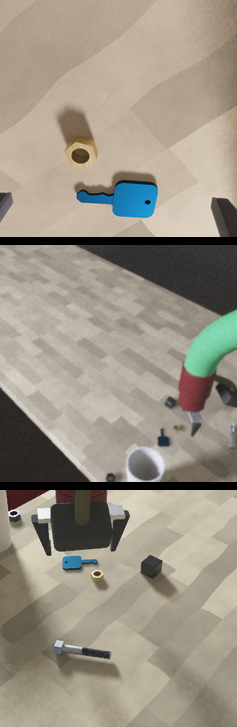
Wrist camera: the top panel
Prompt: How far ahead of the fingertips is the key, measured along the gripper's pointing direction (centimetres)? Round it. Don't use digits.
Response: Six centimetres

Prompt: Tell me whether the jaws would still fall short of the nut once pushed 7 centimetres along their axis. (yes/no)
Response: No

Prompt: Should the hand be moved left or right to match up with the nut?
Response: Left

